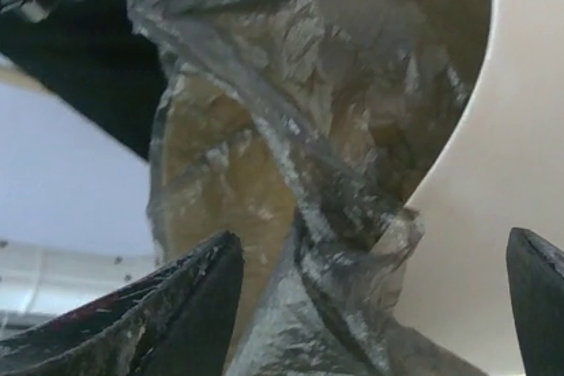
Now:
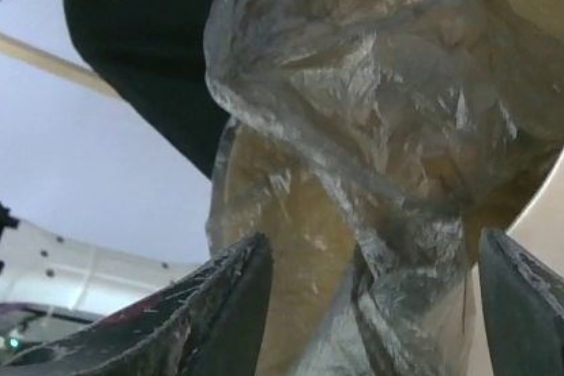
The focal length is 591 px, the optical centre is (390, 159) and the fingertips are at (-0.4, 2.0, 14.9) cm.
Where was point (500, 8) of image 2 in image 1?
out of view
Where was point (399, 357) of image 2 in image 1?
[350, 313]
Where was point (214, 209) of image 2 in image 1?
[154, 192]
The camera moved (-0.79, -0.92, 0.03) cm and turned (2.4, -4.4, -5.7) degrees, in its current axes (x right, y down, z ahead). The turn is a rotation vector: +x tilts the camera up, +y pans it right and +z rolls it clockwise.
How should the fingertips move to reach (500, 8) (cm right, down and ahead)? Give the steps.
Match in image 1: out of view, so can't triangulate
Depth ~ 22.0 cm
Right of the camera = (x - centre x) * depth / focal length = (500 - 390) * 22.0 / 591 = 4.1 cm
Down from the camera = (y - centre y) * depth / focal length = (8 - 159) * 22.0 / 591 = -5.6 cm
From the fingertips = (right, down, depth) - fingertips = (4.1, -5.6, 22.0) - (-0.4, 2.0, 14.9) = (4.5, -7.6, 7.1) cm
Is that point where the fingertips would close? no
